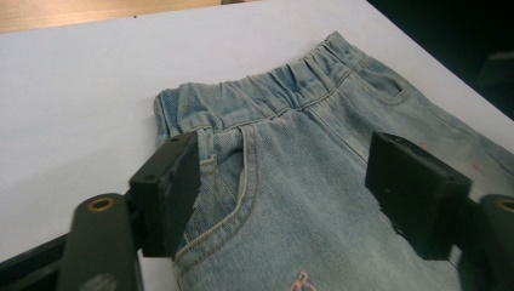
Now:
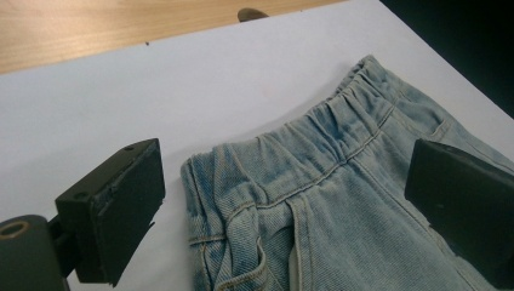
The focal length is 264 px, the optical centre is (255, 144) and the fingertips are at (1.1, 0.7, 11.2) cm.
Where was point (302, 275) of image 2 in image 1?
[247, 181]
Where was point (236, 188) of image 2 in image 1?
[196, 114]
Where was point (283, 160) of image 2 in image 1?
[240, 101]
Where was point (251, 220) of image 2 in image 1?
[206, 136]
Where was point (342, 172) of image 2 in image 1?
[292, 112]
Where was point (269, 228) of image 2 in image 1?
[223, 146]
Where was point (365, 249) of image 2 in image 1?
[311, 174]
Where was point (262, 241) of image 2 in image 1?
[217, 159]
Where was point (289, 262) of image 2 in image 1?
[240, 177]
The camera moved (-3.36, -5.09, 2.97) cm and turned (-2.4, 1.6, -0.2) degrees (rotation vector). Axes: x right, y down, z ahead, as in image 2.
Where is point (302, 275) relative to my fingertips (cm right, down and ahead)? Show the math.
In image 1: (247, 181)
Lens distortion: small
With the camera's turn undone = (247, 181) rotated by (2.4, -1.6, 0.2) degrees = (240, 170)
Shift in y = 170 - 275 = -105 px
Pixels from centre = 170 - 144 = 26 px
Depth = (focal length · move down - pixels from centre · move ahead) / shift = (264 · (-5.09) - 26 · 2.97) / (-105) = (-1343.76 - 77.22) / (-105) = -1420.98 / (-105) = 13.5 cm
Right of the camera = (x - centre x) · depth / focal length = (302 - 255) · 13.5 / 264 = 2.4 cm
Down from the camera = (y - centre y) · depth / focal length = (275 - 144) · 13.5 / 264 = 6.7 cm
From the fingertips = (right, down, depth) - fingertips = (2.4, 6.7, 13.5) - (1.1, 0.7, 11.2) = (1.3, 6.0, 2.3) cm
Would closing now pinch that exact spot? no
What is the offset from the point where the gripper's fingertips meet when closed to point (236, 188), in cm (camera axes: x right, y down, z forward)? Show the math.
In image 1: (196, 114)
Lens distortion: small
With the camera's turn undone = (196, 114) rotated by (2.4, -1.6, 0.2) degrees = (188, 102)
Shift in y = 102 - 188 = -86 px
Pixels from centre = 102 - 144 = -42 px
Depth = (focal length · move down - pixels from centre · move ahead) / shift = (264 · (-5.09) - (-42) · 2.97) / (-86) = (-1343.76 - (-124.74)) / (-86) = -1219.02 / (-86) = 14.2 cm
Right of the camera = (x - centre x) · depth / focal length = (236 - 255) · 14.2 / 264 = -1.0 cm
Down from the camera = (y - centre y) · depth / focal length = (188 - 144) · 14.2 / 264 = 2.4 cm
From the fingertips = (right, down, depth) - fingertips = (-1.0, 2.4, 14.2) - (1.1, 0.7, 11.2) = (-2.1, 1.7, 3.0) cm
Would closing now pinch that exact spot? no
